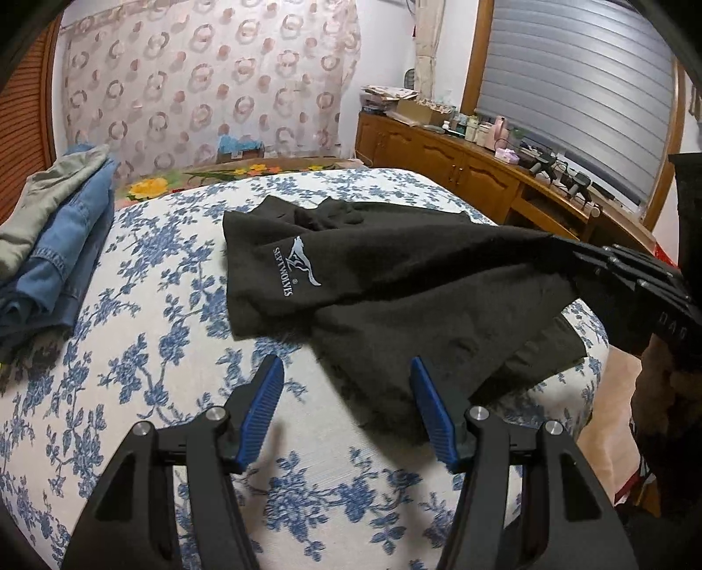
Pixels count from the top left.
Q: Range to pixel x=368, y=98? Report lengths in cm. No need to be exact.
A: approximately 177 centimetres
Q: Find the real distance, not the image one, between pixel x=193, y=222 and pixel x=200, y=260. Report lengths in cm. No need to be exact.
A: approximately 8 centimetres
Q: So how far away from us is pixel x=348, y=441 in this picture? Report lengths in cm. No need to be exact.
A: approximately 13 centimetres
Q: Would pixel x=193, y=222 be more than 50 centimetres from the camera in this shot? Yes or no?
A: no
